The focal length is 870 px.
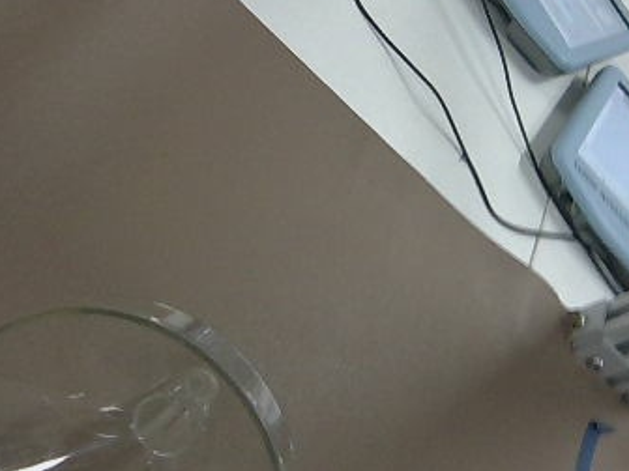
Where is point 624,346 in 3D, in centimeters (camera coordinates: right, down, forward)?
(17.6, 6.3, 50.0)

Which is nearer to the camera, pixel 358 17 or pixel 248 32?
pixel 248 32

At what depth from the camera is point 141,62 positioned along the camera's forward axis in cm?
39.7

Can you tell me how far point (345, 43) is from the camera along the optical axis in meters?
0.66

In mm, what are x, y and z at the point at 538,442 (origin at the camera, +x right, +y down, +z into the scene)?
(115, 106, 452)

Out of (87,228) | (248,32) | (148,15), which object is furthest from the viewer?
(248,32)

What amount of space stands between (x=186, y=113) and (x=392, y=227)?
12.5 centimetres

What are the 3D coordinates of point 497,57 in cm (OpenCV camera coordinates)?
(16.7, -16.4, 78.9)

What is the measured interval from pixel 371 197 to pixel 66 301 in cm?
18.0

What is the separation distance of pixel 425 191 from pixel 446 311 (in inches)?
2.76

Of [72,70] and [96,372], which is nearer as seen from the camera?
[96,372]

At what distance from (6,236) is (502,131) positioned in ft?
1.67

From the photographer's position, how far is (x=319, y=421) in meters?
0.38

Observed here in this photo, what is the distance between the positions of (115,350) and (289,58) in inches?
7.74

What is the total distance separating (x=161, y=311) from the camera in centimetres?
35.1

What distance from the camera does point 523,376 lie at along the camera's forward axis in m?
0.47

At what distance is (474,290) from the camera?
1.549 ft

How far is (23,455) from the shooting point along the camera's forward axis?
11.71 inches

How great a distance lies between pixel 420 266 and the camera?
1.490 feet

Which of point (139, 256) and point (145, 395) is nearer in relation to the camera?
point (145, 395)

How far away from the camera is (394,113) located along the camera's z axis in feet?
2.18

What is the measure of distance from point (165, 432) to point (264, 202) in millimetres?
121

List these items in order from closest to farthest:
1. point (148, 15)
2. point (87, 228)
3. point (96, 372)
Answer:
1. point (96, 372)
2. point (87, 228)
3. point (148, 15)
